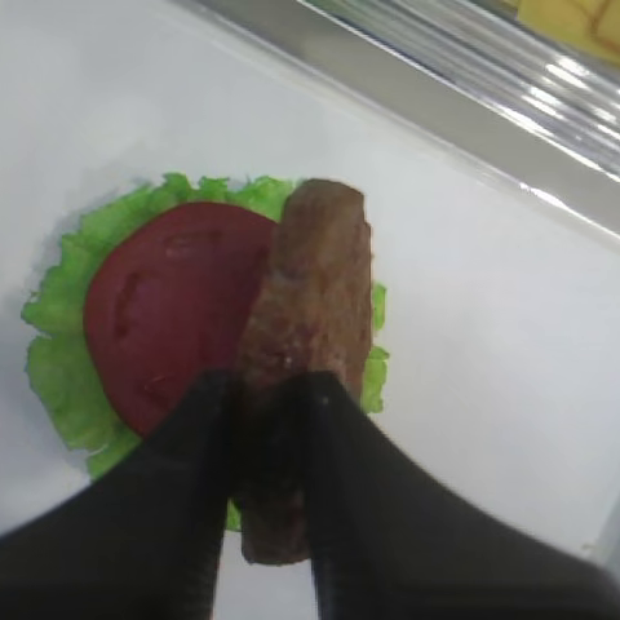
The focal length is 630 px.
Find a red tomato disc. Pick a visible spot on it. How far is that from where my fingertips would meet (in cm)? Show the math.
Where the fingertips would meet: pixel (268, 464), depth: about 11.9 cm
Red tomato disc: pixel (169, 300), depth: about 20.3 cm
Ahead = object depth - fingertip depth = 20.3 - 11.9 = 8.4 cm
Right of the fingertips: about -3.2 cm
Down from the fingertips: about -3.0 cm
Total distance = sqrt(ahead^2 + right^2 + down^2) = sqrt(8.4^2 + (-3.2)^2 + (-3.0)^2) = 9.5 cm
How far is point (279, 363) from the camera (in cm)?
11.5
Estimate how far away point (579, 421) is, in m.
0.246
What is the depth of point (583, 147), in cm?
21.2
